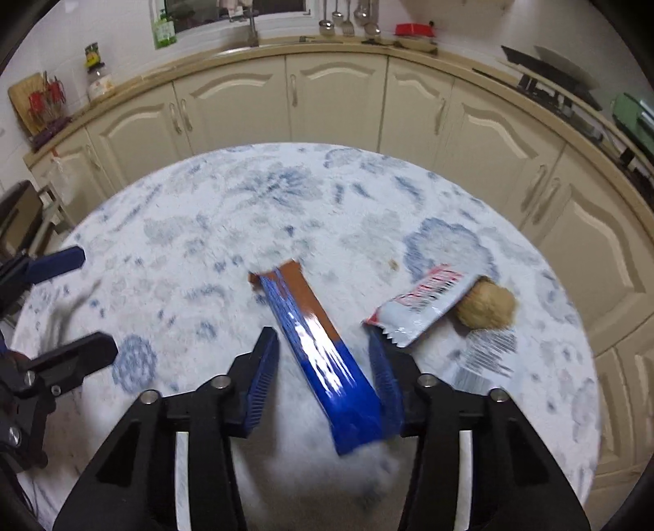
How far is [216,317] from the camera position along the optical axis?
5.23 inches

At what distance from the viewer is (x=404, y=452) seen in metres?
0.088

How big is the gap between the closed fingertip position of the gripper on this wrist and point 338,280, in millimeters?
35

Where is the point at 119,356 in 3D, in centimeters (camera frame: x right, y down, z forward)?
(-12.7, 5.5, 11.4)

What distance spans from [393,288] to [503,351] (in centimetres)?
7.5

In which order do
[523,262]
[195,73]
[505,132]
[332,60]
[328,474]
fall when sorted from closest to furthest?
[328,474]
[523,262]
[505,132]
[195,73]
[332,60]

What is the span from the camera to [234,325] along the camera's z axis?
0.427 feet

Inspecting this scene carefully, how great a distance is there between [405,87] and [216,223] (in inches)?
37.21

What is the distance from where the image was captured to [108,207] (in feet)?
0.682

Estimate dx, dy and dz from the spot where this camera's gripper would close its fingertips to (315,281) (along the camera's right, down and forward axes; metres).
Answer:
(-0.004, -0.029, 0.016)

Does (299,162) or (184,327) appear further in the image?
(299,162)

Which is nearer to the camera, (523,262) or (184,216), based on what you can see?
(523,262)

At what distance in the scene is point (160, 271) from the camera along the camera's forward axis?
15.3 centimetres

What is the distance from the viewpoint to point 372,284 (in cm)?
14.3

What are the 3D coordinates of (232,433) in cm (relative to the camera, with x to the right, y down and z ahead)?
(-2.8, 5.2, 6.3)

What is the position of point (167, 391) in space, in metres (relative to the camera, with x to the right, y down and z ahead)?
(-0.082, 0.066, 0.105)

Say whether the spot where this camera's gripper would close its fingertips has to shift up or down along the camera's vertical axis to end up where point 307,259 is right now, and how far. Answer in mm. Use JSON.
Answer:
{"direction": "up", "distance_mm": 42}

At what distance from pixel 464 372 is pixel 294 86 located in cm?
101.8

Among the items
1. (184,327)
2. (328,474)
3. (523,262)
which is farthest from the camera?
(523,262)

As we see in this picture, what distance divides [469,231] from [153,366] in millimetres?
235

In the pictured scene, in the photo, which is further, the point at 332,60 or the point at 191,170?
the point at 332,60

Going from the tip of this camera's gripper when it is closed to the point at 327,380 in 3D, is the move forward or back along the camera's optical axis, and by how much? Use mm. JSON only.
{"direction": "back", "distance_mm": 25}

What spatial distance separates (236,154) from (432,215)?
0.206m

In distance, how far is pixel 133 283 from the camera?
147mm

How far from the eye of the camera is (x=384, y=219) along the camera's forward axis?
176 millimetres

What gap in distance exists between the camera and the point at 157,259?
0.159 m

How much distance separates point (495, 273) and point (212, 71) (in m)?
0.993
